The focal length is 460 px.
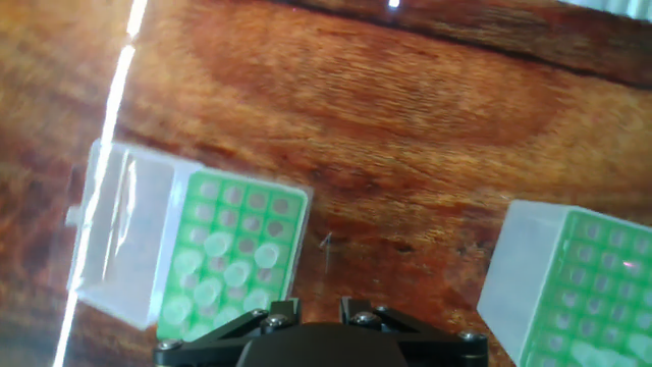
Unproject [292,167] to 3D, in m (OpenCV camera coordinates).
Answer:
(-0.035, -0.011, 0.442)

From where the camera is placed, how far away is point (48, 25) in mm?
443

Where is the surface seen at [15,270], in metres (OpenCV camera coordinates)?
(-0.304, 0.089, 0.448)

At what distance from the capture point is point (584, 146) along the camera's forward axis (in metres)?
0.437

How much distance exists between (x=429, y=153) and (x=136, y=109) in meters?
0.284

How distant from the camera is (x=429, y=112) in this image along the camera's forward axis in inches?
17.26

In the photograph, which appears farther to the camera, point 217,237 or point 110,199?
point 110,199

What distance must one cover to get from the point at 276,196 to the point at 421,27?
0.769 ft

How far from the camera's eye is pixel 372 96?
1.440ft

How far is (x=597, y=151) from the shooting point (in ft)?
1.432

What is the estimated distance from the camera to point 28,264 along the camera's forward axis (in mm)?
448

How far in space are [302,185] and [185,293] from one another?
164mm

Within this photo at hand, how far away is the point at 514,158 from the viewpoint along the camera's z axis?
17.24 inches

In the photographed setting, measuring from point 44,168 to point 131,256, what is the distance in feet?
0.392

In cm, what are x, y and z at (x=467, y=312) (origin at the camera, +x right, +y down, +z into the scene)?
(13.2, 12.7, 44.1)

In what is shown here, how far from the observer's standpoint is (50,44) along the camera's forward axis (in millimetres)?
443

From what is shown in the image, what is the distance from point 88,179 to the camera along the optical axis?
1.461 feet

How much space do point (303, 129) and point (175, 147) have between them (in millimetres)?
124

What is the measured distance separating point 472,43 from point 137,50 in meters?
0.319

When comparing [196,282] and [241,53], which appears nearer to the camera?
[196,282]

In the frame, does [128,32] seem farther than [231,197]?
Yes
